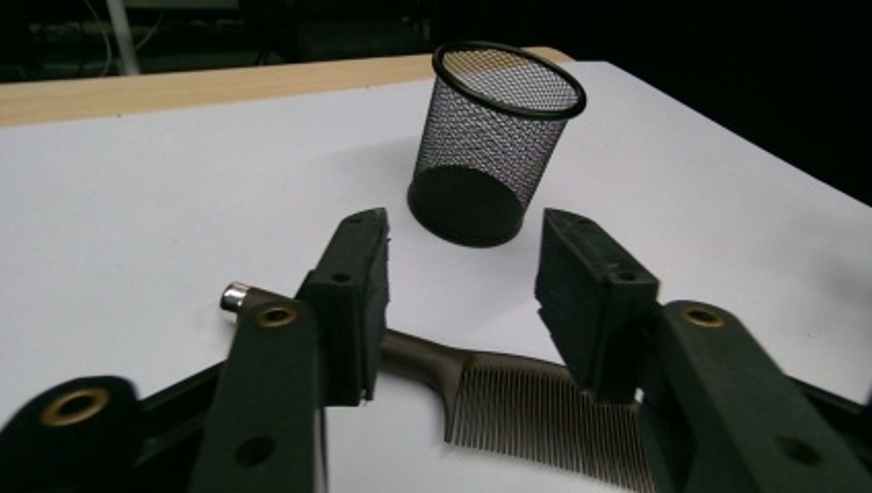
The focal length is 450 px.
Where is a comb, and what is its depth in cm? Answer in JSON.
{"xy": [521, 415], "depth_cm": 20.2}
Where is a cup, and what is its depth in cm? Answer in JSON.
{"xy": [492, 169], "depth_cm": 24.8}
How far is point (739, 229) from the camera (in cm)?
37.7
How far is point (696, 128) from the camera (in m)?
0.521
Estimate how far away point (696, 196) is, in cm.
40.2
